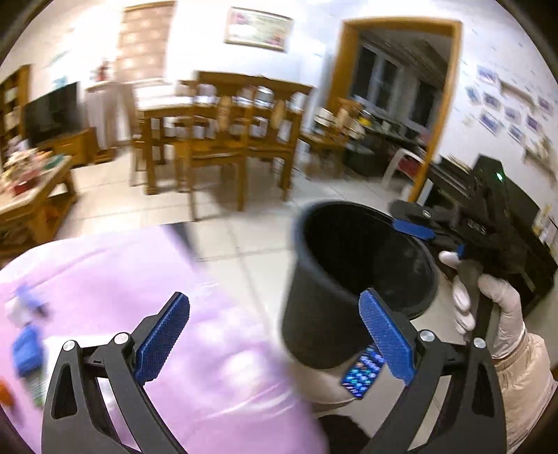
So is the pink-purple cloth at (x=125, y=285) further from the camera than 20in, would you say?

no

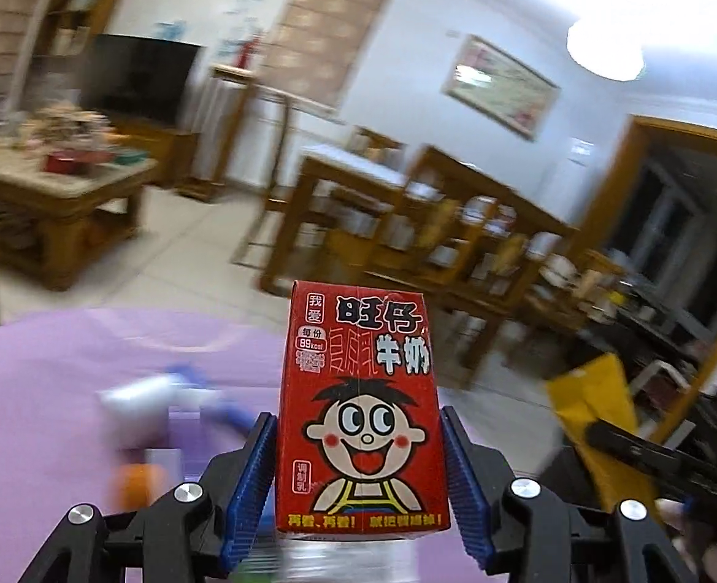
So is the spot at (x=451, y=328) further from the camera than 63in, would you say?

yes

